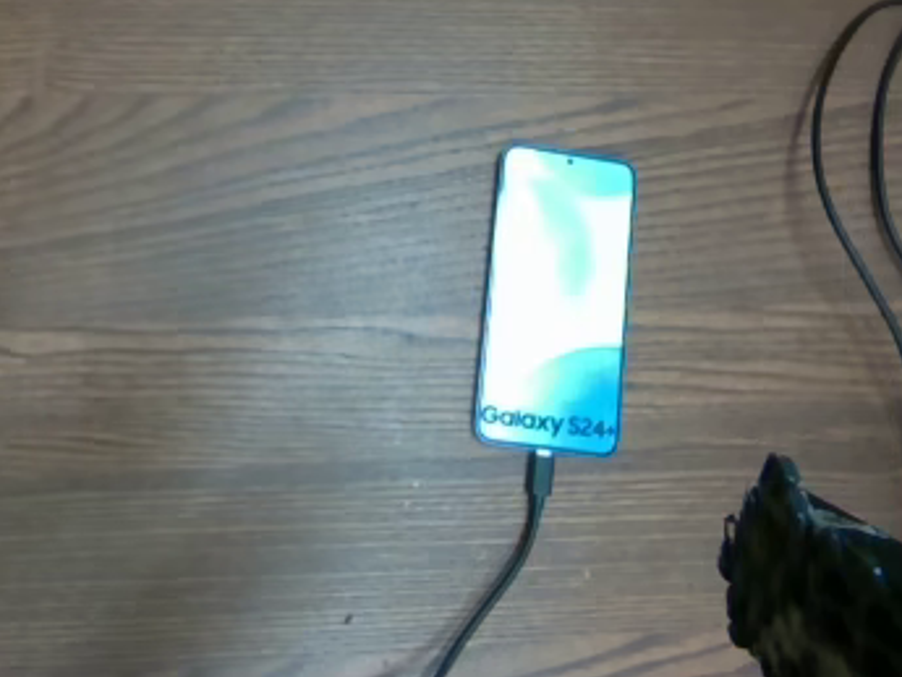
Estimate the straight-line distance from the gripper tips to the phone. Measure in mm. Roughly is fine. 369 mm
